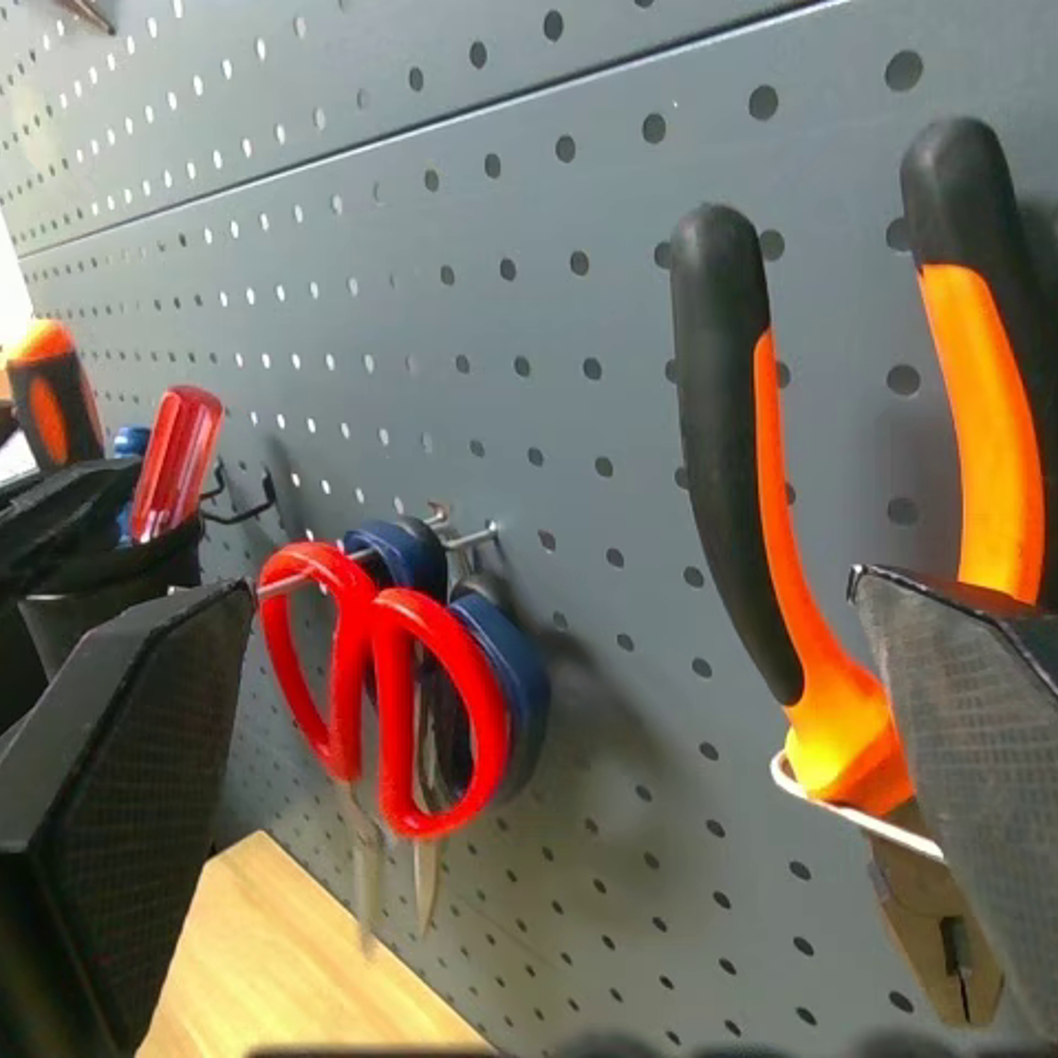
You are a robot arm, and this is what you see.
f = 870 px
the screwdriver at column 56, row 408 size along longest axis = 5 cm.
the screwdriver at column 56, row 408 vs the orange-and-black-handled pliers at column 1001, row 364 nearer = The orange-and-black-handled pliers.
